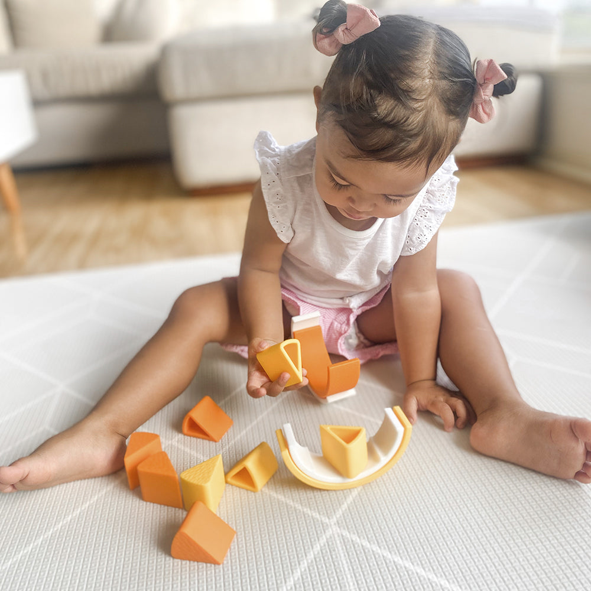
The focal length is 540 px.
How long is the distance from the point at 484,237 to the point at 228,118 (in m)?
0.84

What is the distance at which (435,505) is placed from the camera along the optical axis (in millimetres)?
482

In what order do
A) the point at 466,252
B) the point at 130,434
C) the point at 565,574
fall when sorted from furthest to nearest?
the point at 466,252
the point at 130,434
the point at 565,574

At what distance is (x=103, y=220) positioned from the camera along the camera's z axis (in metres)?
1.55

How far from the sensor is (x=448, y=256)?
1078 millimetres

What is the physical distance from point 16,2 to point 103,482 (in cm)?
239

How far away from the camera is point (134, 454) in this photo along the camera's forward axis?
0.52m

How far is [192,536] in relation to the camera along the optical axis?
425 millimetres

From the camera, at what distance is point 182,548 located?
0.44m

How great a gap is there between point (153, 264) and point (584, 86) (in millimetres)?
1386

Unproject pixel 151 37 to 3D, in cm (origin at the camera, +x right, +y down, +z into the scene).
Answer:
(-60, -108, 223)

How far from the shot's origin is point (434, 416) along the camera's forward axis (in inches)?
23.9

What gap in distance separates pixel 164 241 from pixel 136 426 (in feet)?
2.60

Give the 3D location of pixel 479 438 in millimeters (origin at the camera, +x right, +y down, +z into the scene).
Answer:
(185, 144, 541)

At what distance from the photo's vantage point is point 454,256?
108 cm

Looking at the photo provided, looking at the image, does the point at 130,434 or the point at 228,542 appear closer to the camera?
the point at 228,542

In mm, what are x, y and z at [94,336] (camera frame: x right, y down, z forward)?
(-306, 62, 813)

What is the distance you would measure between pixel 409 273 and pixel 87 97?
1.87 meters

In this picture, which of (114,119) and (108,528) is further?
(114,119)

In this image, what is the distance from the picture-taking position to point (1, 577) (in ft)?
1.44

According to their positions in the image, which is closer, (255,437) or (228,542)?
(228,542)

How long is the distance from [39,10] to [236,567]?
248 cm

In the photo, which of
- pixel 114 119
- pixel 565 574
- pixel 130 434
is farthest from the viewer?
pixel 114 119
